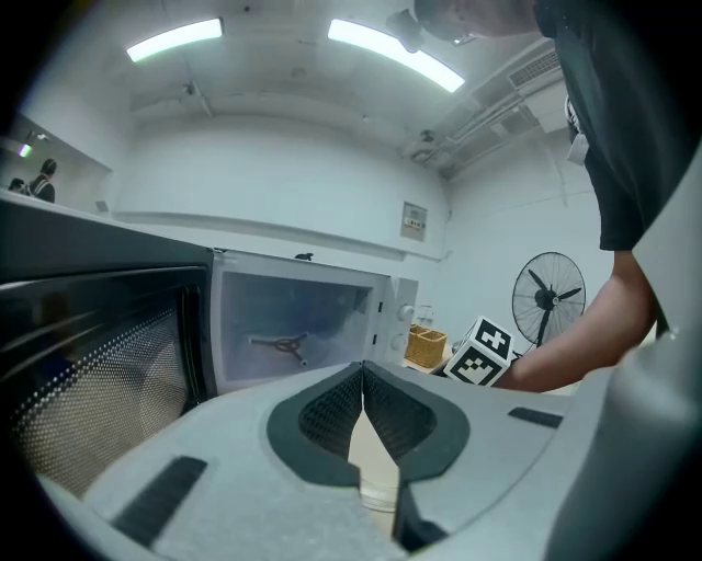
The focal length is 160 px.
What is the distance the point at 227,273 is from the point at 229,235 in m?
2.181

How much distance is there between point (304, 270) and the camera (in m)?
0.263

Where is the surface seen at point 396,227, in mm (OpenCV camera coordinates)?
(583, -764, 2273)

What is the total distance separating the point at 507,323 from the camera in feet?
4.673

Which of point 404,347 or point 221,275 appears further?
point 404,347

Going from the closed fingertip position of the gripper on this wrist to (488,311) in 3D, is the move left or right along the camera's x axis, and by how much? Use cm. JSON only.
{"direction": "right", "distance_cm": 159.0}

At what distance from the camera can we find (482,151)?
1.689 meters

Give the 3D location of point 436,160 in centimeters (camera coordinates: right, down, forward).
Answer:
(128.1, -192.5, 215.9)

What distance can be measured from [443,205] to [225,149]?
133.09 inches

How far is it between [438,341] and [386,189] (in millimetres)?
2290

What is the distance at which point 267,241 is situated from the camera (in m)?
1.909

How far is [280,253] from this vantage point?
1971 millimetres

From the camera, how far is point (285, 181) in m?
1.811

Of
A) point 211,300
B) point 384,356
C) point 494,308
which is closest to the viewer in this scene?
point 211,300

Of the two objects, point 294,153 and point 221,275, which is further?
point 294,153

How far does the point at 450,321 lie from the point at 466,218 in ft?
5.086

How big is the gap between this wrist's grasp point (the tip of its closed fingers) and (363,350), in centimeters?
27.8

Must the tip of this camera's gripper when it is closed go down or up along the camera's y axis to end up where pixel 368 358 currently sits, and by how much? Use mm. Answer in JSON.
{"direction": "down", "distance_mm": 134}

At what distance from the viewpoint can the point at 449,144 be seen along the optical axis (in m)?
1.778

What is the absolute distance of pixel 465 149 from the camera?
1.827 meters

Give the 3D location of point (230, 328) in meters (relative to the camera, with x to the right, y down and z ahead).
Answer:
(-0.332, 0.127, 0.373)

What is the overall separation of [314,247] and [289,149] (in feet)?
4.513

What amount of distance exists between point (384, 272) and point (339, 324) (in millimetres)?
1996

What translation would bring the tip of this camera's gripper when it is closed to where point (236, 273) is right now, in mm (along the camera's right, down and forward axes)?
(-176, -64, 95)

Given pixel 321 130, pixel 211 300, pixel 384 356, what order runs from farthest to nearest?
pixel 321 130
pixel 384 356
pixel 211 300

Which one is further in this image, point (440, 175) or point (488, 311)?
point (440, 175)

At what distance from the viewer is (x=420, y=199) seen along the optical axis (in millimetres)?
2343
